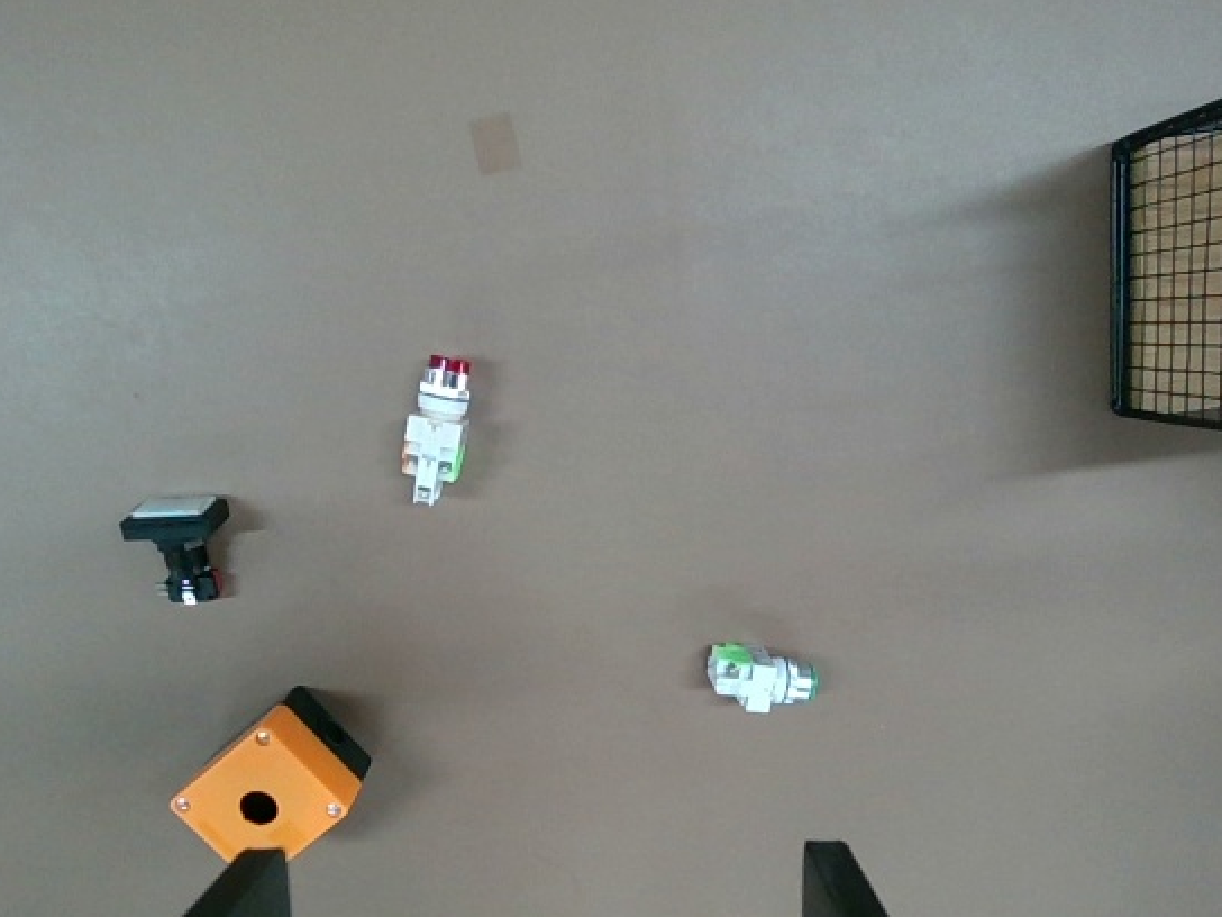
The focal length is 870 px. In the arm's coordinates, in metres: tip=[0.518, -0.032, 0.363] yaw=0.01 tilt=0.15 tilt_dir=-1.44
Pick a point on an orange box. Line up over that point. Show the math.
Orange box: pixel (277, 790)
Spot straight below the gripper: (578, 496)
Error right in the image ~ -0.174 m
Error up in the image ~ -0.151 m
Image right, in the arm's axes = (cos(yaw), sin(yaw)) = (cos(0.01), sin(0.01)) = (1.000, 0.010)
Image up, in the arm's axes = (-sin(yaw), cos(yaw)) = (-0.010, 1.000)
Move = error right * image right + error up * image up = -0.174 * (1.000, 0.010) + (-0.151) * (-0.010, 1.000) = (-0.172, -0.153) m
Goal = tip + move = (0.518, -0.032) + (-0.172, -0.153) = (0.346, -0.185) m
Distance to move = sqrt((-0.172)**2 + (-0.153)**2) = 0.230 m
Already lined up (within 0.02 m)? 0.230 >= 0.02, so no
